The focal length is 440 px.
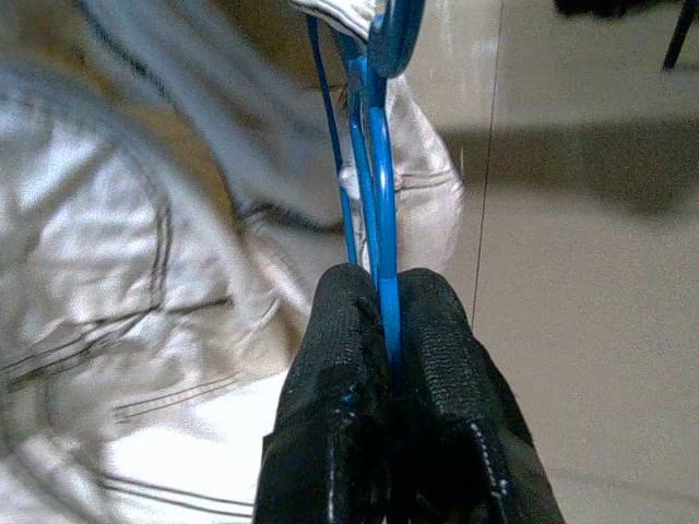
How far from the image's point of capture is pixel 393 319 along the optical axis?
2.90 inches

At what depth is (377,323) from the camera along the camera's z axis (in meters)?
0.071

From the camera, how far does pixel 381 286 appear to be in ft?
0.257

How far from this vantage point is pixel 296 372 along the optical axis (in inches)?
2.53

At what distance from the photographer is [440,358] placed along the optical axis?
0.064 metres

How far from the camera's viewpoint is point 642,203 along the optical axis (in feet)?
2.943

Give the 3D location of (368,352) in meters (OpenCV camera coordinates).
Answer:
(0.003, 0.014, 0.064)

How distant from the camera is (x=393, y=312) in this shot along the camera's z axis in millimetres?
75

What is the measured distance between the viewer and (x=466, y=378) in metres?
0.061

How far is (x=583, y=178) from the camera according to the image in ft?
3.151

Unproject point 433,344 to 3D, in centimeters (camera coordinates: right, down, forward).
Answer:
(1.3, 1.3, 6.6)
